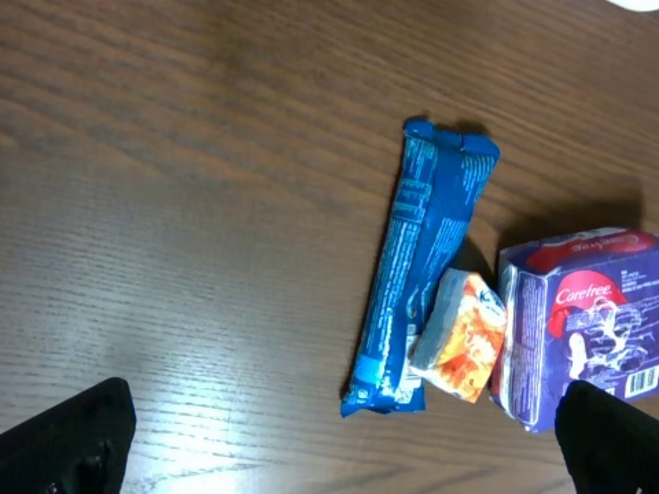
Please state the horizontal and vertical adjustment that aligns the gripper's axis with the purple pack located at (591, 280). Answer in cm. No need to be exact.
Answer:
16 cm to the right / 7 cm down
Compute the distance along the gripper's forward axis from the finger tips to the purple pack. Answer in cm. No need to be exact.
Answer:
17 cm
